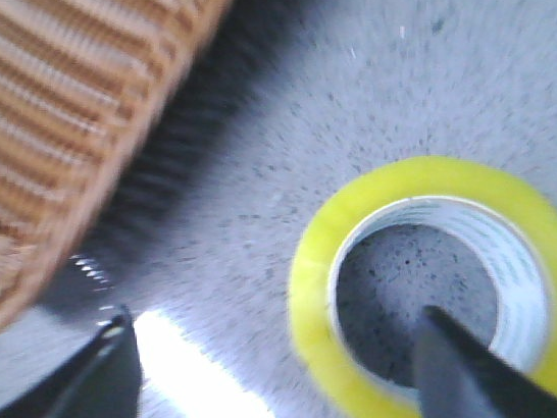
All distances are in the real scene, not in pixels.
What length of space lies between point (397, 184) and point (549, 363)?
8.6cm

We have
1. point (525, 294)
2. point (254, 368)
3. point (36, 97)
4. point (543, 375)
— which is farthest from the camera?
point (36, 97)

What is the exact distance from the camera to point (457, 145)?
0.254 metres

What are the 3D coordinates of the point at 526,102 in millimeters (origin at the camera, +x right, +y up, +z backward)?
(124, 53, -254)

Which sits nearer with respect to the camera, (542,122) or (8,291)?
(8,291)

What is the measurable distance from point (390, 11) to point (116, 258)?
0.196 meters

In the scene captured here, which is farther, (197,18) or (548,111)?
(548,111)

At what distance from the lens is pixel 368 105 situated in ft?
0.864

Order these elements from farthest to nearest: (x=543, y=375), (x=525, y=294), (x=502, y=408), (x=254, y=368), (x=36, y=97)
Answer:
(x=36, y=97) → (x=254, y=368) → (x=525, y=294) → (x=543, y=375) → (x=502, y=408)

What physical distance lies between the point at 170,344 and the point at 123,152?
0.102 m

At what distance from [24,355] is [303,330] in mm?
159

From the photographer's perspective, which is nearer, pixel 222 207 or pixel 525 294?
pixel 525 294

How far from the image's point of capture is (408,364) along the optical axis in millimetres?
236

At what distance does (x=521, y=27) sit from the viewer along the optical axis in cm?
26.1

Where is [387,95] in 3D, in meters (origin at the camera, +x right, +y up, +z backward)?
(0.057, 0.060, -0.263)

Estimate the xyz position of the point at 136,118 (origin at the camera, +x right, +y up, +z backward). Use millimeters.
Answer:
(-58, 37, -204)

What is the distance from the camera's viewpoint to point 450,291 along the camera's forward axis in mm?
241

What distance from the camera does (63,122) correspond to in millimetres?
268

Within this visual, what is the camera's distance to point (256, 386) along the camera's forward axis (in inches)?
9.50

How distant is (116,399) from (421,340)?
6.4 centimetres

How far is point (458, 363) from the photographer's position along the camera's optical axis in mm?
90

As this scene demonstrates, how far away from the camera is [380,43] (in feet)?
0.882

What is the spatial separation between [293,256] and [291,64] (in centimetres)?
10.4
